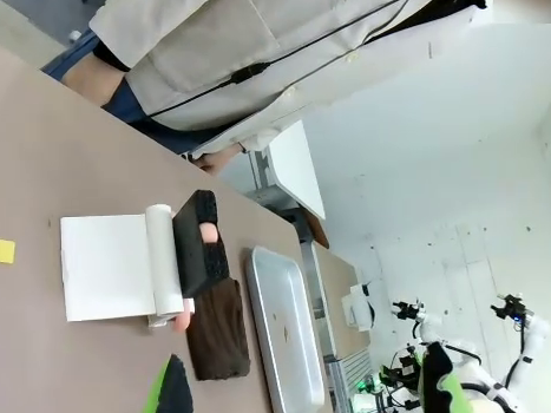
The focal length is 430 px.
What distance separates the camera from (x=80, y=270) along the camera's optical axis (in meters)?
0.374

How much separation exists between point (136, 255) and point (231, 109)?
36.9 cm

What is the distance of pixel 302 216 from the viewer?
3.729m

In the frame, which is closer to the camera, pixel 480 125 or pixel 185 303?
pixel 185 303

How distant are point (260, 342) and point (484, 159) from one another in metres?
3.496

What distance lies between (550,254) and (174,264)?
373.6 cm

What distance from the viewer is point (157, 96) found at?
25.73 inches

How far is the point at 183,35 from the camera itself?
0.591m

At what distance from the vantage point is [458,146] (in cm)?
365.6

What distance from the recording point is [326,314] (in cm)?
204.6

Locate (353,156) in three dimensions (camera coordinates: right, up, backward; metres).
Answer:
(0.688, 0.445, -3.731)

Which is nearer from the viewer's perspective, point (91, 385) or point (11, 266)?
point (11, 266)

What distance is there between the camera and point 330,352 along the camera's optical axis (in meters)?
1.971

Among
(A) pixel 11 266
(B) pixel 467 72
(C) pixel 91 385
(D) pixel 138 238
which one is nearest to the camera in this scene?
(A) pixel 11 266

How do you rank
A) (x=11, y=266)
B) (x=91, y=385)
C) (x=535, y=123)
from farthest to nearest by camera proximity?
(x=535, y=123), (x=91, y=385), (x=11, y=266)

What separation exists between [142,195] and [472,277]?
3.515 m

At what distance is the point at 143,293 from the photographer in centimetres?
38.7

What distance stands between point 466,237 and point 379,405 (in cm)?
207.1

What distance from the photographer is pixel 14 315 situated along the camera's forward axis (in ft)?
0.978

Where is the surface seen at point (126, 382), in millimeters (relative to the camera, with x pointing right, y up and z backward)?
(-154, -182, -401)

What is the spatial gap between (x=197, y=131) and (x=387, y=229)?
129.78 inches

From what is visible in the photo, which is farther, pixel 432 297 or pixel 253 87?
pixel 432 297

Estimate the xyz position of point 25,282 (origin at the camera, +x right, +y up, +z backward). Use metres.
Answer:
(-0.215, -0.064, -0.321)
